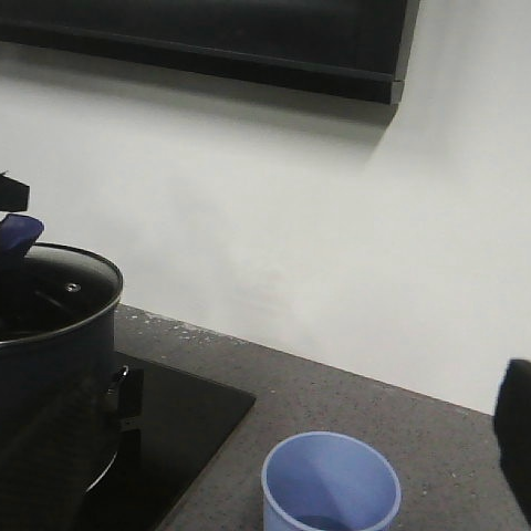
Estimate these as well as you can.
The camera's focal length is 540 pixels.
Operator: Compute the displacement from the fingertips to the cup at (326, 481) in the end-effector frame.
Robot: 1.4 cm right; 20.5 cm down; 19.5 cm forward
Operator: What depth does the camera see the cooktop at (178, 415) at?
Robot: about 51.4 cm
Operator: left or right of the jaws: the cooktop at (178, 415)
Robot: left
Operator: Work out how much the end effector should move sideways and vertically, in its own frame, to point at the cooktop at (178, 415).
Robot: 11.9 cm left; 25.2 cm down
